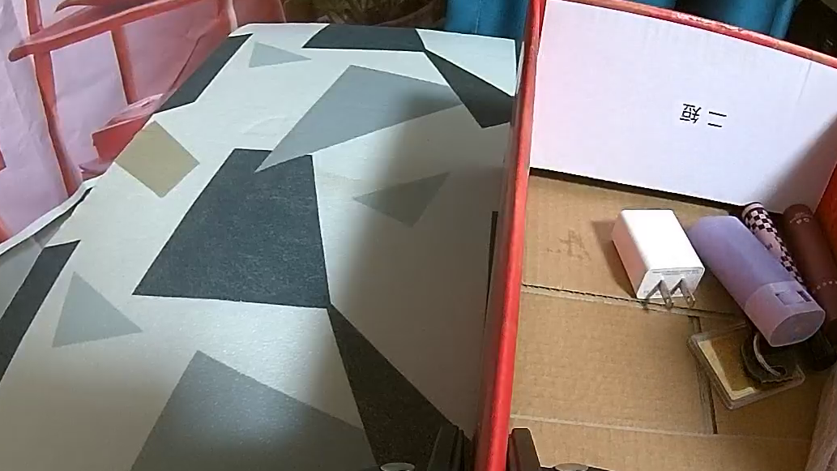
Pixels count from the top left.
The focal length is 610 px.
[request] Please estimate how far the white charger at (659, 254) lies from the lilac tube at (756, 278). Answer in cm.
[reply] About 5.1 cm.
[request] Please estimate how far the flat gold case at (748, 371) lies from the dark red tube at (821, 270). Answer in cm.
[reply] About 7.9 cm.
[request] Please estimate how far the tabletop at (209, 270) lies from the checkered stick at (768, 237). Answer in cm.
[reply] About 30.4 cm.
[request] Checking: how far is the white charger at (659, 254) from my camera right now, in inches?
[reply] About 11.7 in.
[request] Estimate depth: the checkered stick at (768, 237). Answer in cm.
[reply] About 31.4 cm.
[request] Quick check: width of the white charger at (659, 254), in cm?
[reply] About 3.7 cm.
